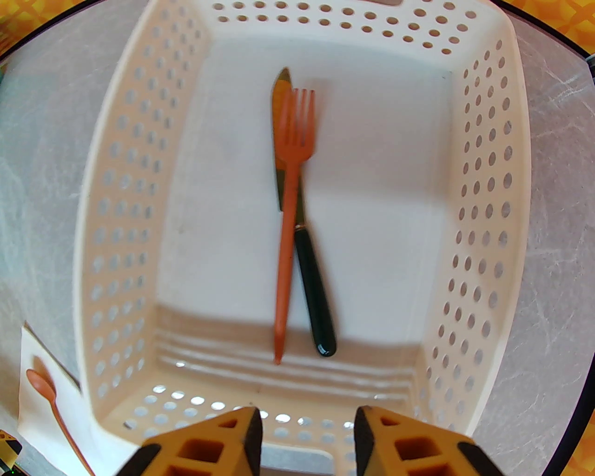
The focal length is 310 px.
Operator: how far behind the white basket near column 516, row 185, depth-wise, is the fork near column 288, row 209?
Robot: 73 mm.
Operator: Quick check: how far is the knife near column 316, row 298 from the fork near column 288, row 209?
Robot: 57 mm.
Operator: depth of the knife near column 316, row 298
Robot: 193 mm.
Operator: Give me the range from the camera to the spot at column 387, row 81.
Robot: 187 mm.
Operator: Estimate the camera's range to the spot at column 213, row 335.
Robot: 204 mm.
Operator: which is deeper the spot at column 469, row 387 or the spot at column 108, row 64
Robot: The spot at column 108, row 64.
